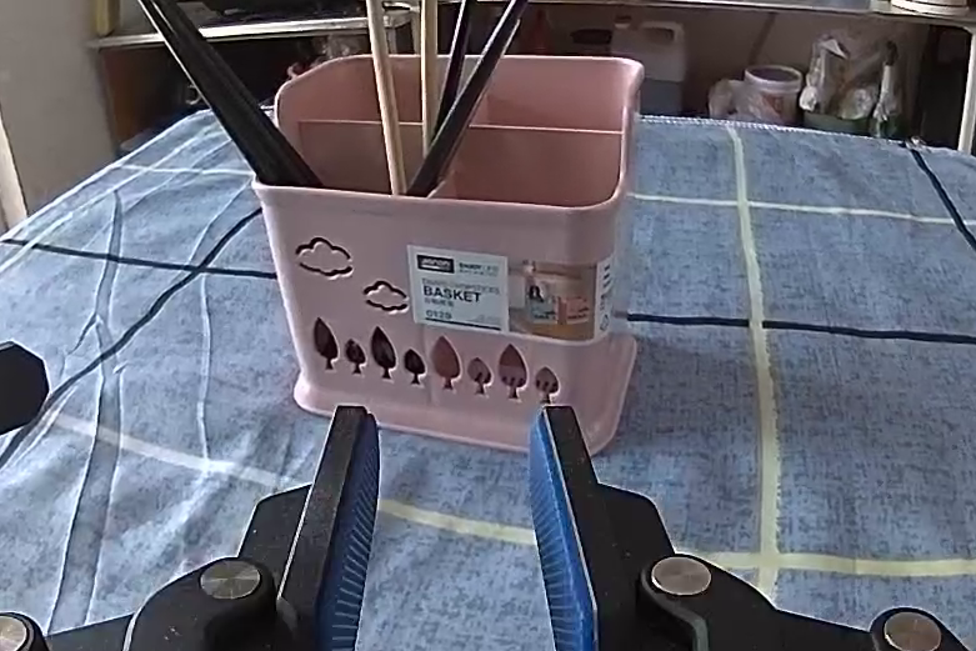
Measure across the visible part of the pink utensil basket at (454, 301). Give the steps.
True size ≈ 14.1 cm
Opposite edges: (271, 247), (626, 255)
Apparent size = √((626 - 271)² + (255 - 247)²) = 355 px
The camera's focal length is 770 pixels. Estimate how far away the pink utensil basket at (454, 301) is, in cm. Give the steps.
Depth = focal length · true size / apparent size = 770 · 14.1 / 355 = 30.6 cm
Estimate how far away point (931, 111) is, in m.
1.357
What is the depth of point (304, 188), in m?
0.290
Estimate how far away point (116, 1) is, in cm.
151.2
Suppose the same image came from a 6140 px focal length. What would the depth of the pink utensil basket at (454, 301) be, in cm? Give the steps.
Depth = focal length · true size / apparent size = 6140 · 14.1 / 355 = 243.9 cm
